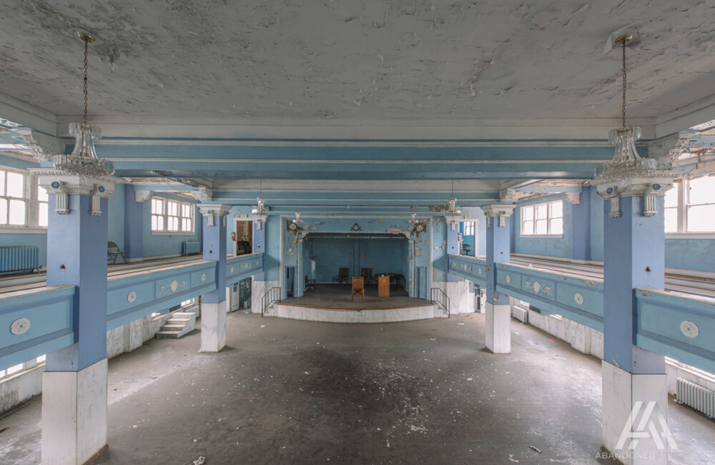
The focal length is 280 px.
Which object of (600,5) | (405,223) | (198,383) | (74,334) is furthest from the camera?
(405,223)

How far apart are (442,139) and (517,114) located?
986 millimetres

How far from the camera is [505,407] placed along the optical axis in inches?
223

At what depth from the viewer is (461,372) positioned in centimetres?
720

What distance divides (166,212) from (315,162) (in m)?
9.28

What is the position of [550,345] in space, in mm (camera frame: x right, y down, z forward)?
(6313, 3699, 9062)

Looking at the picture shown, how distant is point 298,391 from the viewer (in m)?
6.21

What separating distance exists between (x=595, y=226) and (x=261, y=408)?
1054 centimetres

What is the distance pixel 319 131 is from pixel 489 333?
7993mm

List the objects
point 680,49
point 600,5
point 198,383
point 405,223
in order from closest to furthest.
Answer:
point 600,5, point 680,49, point 198,383, point 405,223

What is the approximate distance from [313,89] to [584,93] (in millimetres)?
3042

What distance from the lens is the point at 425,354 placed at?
8328mm

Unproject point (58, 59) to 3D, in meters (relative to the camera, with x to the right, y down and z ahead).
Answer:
(-2.72, -1.57, 2.53)

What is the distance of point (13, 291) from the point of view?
392 cm

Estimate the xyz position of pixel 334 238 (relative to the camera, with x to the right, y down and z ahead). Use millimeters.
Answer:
(-1412, 369, 16875)

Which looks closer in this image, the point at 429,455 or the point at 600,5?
the point at 600,5

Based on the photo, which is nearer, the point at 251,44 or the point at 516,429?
the point at 251,44

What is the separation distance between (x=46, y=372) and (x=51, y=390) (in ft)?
0.82

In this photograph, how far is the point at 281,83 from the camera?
291 cm

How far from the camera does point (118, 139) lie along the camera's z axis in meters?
4.05

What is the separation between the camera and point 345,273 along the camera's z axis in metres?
16.7

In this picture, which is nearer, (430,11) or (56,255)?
(430,11)

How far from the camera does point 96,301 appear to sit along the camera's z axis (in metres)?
4.05
